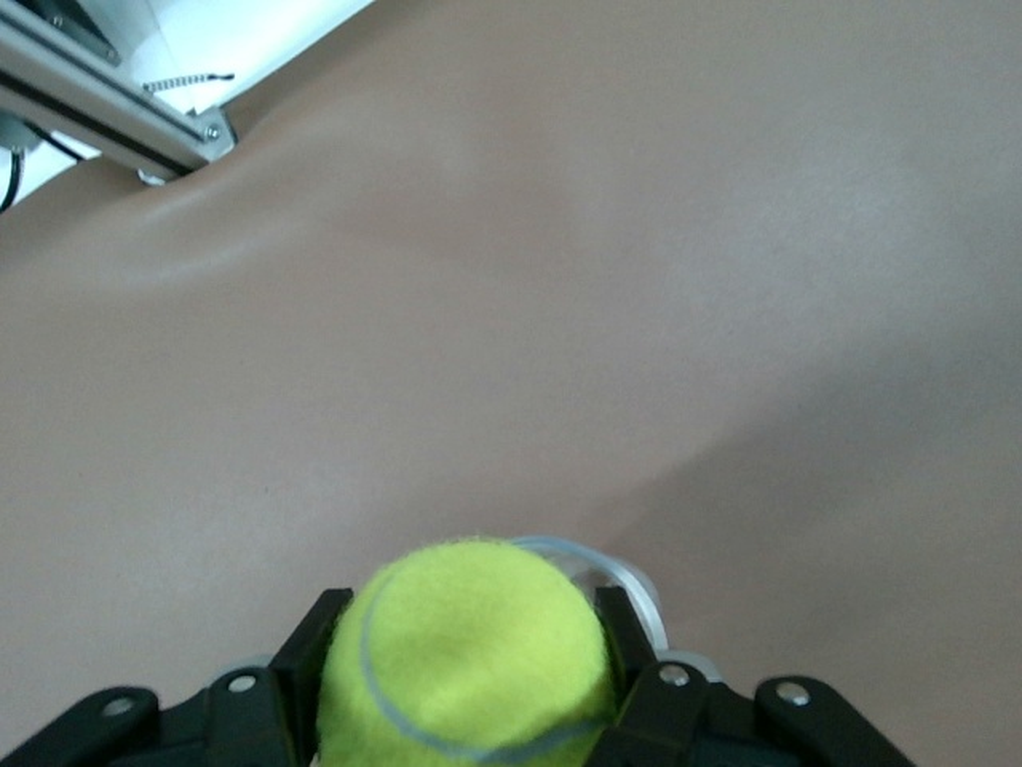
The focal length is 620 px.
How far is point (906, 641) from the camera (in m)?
0.38
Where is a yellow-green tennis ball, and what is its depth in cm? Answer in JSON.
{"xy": [467, 659], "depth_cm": 11.3}
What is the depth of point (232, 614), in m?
0.45
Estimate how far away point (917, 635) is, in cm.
38.1
